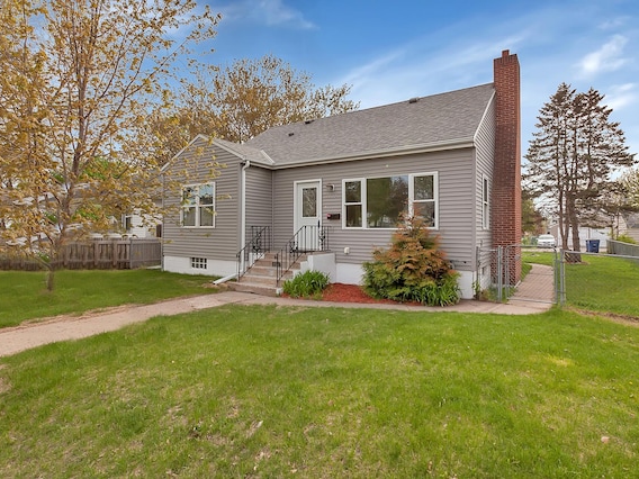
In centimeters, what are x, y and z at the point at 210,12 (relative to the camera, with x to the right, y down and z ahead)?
(-234, -490, 753)

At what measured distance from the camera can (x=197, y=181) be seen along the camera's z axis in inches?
464

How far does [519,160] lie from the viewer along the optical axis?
37.8ft

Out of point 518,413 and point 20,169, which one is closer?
point 518,413

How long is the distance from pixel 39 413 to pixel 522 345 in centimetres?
547

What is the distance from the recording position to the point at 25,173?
5.95 metres

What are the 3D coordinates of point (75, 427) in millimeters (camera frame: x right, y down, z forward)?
(-2169, 1680, 3131)

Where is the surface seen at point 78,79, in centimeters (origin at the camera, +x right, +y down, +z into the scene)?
(-487, -324, 709)

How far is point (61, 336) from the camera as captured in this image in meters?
5.39

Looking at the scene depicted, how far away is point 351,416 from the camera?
3.01 m

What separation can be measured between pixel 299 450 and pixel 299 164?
30.2 feet

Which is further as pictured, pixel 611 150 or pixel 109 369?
pixel 611 150

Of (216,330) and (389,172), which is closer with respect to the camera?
(216,330)

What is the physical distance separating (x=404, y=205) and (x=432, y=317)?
3920 mm

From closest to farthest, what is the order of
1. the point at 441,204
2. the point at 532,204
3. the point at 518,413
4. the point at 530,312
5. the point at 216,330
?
the point at 518,413 < the point at 216,330 < the point at 530,312 < the point at 441,204 < the point at 532,204

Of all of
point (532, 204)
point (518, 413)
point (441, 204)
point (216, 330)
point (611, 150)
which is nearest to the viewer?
point (518, 413)

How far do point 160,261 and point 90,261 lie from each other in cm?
259

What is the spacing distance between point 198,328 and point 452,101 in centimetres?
988

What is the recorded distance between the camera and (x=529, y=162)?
19140 millimetres

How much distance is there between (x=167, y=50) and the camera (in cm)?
756

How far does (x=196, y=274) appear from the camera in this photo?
39.6 ft

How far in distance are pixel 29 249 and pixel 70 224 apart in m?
0.81

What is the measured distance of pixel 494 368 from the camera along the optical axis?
380 cm
